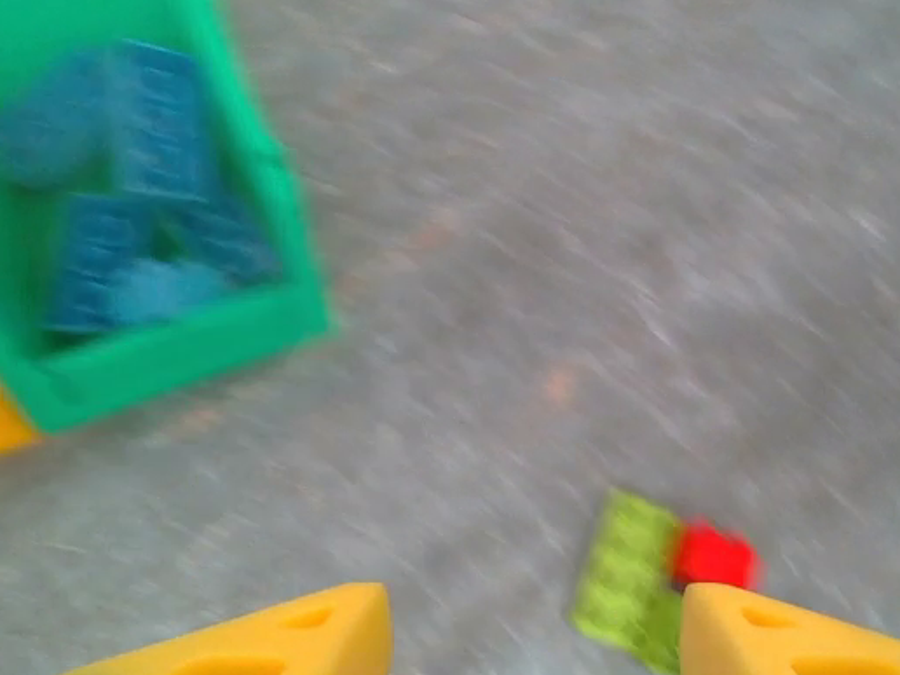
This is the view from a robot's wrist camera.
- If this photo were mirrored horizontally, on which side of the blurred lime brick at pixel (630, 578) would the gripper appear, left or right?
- Right
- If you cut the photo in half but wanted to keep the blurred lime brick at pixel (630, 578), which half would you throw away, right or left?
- Left
